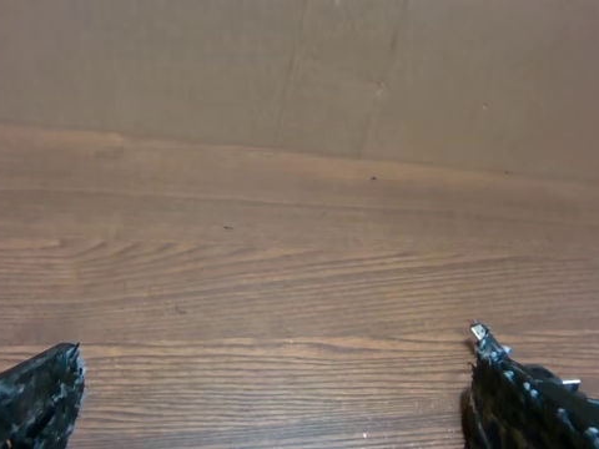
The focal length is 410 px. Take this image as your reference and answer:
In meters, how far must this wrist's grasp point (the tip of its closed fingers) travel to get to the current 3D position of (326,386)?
0.227

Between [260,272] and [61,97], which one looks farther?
[61,97]

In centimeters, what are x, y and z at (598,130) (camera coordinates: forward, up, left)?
(77.4, 17.7, -55.9)

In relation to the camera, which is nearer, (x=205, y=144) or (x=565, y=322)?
(x=565, y=322)

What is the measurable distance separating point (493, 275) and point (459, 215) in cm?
12.8

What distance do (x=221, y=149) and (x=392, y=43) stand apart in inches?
11.58

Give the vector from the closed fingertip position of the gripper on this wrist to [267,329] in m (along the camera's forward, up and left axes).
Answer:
(0.241, -0.053, 0.022)

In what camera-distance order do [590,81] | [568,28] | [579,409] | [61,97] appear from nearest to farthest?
1. [579,409]
2. [61,97]
3. [568,28]
4. [590,81]

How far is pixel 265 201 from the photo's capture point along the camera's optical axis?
0.502 m

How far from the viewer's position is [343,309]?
1.229ft

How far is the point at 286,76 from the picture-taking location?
1.927 feet

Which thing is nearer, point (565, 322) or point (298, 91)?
point (565, 322)

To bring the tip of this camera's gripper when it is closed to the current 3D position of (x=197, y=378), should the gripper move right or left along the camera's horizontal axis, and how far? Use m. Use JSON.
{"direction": "left", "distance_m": 0.068}

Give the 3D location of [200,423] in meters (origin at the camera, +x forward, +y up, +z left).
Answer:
(0.260, -0.129, 0.065)

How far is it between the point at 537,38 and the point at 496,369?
719mm

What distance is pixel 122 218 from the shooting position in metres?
0.415

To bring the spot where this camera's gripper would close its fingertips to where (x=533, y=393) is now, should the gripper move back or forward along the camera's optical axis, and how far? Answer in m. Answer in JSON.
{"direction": "back", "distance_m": 0.019}

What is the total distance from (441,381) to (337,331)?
9.1 cm

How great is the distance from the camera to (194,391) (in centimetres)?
27.6

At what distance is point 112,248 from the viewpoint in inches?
14.76

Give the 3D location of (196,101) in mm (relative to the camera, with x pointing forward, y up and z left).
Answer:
(577, 177, 148)

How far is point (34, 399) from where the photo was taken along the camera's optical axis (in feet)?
0.247

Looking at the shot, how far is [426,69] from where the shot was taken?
2.065ft

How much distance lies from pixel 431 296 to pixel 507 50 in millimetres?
455

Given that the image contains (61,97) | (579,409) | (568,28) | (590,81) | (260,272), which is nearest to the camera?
(579,409)

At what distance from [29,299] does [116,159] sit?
0.250 meters

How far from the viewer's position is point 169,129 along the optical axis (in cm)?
59.0
